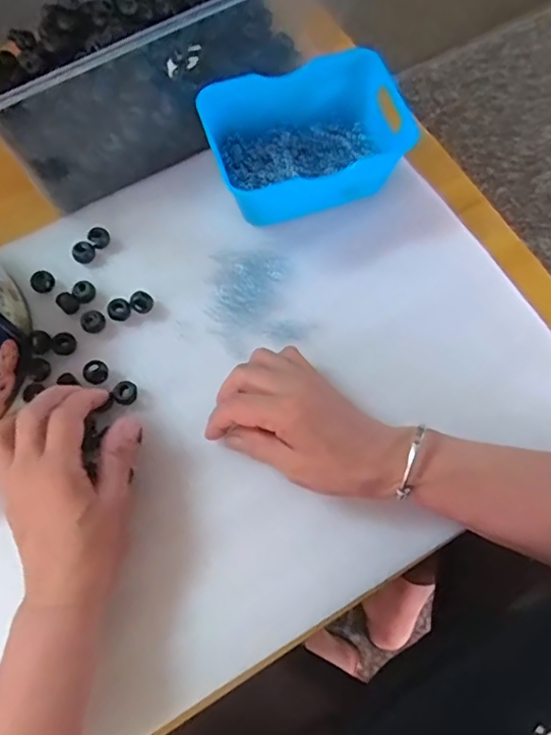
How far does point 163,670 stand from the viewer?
0.374 m

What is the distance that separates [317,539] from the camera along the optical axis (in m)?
0.400

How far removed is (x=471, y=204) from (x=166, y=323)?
0.287 m

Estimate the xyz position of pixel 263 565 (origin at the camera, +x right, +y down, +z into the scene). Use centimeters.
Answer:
(-0.8, 13.8, 40.0)

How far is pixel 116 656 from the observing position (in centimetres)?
37.1

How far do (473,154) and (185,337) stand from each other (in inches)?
35.35

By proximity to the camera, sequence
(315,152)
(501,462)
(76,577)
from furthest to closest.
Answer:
(315,152) → (501,462) → (76,577)

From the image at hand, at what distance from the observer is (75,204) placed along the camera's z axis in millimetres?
478

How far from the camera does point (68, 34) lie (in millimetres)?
497

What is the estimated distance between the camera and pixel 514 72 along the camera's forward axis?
1.184 m

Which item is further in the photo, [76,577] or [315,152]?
[315,152]

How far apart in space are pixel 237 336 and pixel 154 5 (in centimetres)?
31.1

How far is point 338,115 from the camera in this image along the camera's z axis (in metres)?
0.488

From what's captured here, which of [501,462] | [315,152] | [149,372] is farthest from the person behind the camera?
[315,152]

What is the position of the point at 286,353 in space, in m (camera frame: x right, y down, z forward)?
(0.008, -0.010, 0.414)

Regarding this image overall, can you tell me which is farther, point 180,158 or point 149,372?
point 180,158

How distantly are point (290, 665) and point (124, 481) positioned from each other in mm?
217

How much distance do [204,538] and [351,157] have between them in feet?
1.081

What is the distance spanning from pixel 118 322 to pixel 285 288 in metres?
0.133

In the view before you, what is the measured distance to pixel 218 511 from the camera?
15.96 inches

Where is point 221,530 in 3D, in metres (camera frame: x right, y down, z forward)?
(-0.038, 0.115, 0.404)

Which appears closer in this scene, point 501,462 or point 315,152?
point 501,462

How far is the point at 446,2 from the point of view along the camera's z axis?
1624 mm
